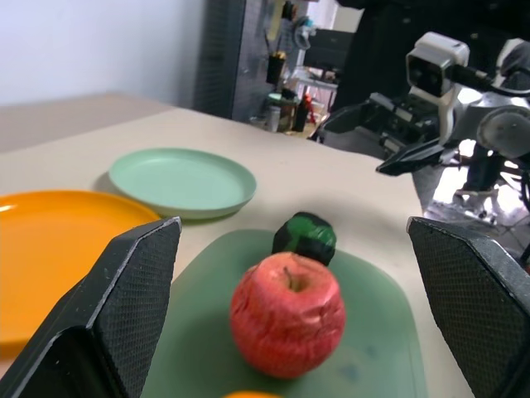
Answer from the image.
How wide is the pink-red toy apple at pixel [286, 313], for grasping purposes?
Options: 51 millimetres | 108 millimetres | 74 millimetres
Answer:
74 millimetres
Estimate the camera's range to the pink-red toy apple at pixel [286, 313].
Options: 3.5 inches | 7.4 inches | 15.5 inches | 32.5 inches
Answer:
7.4 inches
